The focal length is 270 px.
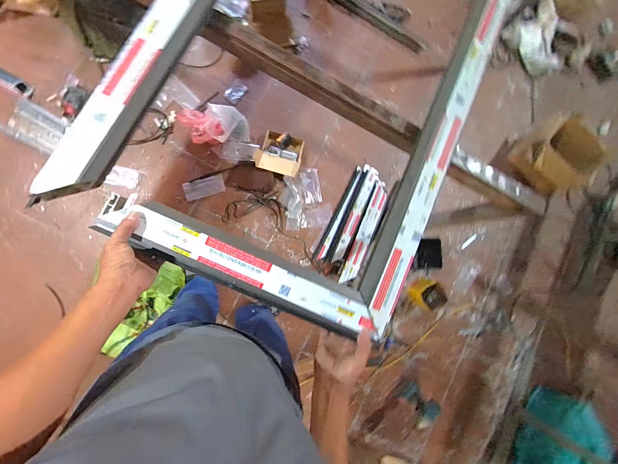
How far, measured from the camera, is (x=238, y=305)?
1.285m

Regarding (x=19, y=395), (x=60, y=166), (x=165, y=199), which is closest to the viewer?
(x=19, y=395)

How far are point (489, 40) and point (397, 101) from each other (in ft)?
3.059

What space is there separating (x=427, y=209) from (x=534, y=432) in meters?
2.005

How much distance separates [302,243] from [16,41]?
5.189 feet

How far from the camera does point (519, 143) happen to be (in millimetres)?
1517

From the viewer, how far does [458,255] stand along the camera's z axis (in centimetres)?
146.3

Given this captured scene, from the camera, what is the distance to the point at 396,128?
58.4 cm

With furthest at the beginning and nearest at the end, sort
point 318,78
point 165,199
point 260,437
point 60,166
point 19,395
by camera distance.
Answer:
point 165,199 → point 318,78 → point 60,166 → point 19,395 → point 260,437

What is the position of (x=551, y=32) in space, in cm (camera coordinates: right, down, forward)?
(135.7, -111.6, 150.2)

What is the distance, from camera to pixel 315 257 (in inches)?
52.88

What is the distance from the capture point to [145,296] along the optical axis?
3.654 feet

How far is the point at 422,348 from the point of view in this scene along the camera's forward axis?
147.9cm

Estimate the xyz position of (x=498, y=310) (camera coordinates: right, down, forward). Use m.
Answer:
(1.064, 0.440, 1.511)

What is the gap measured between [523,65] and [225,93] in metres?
1.754

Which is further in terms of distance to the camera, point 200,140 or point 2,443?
point 200,140

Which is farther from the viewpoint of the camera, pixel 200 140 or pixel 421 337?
pixel 421 337

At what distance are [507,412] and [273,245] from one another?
1805 mm

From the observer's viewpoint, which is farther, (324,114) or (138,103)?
(324,114)

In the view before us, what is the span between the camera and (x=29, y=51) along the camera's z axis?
121.8cm

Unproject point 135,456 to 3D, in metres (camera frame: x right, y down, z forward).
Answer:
(-0.128, 0.165, 0.198)

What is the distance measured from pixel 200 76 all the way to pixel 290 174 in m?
0.673

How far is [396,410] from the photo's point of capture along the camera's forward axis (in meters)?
1.308
